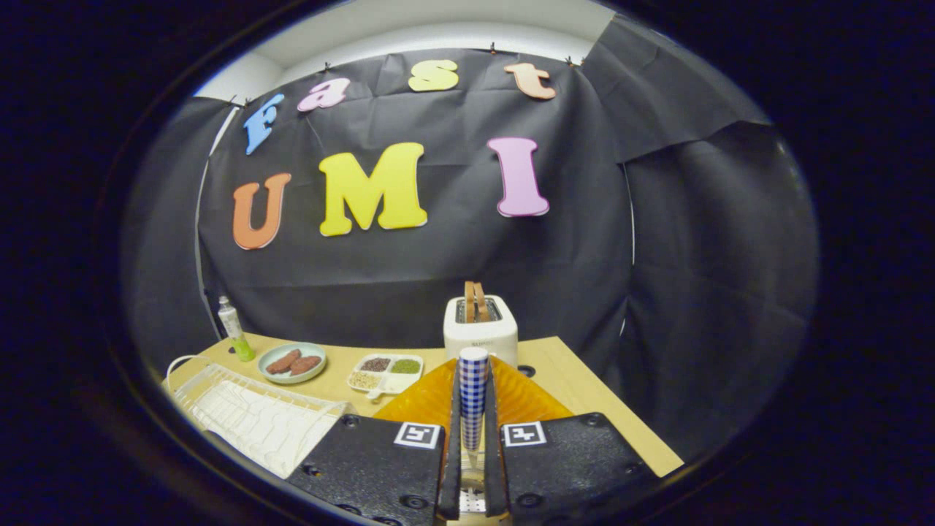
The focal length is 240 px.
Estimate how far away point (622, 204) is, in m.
0.70
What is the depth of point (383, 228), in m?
0.64
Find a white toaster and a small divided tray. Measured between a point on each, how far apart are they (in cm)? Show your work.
White toaster: pixel (488, 334), depth ≈ 34.9 cm
Small divided tray: pixel (378, 382), depth ≈ 41.2 cm
Gap across the image ≈ 27.5 cm
Depth gap = 41.2 − 34.9 = 6.3 cm
Total distance = √(gap across the image² + depth gap²) = √(27.5² + 6.3²) = 28.2 cm
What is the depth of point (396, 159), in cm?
62.3
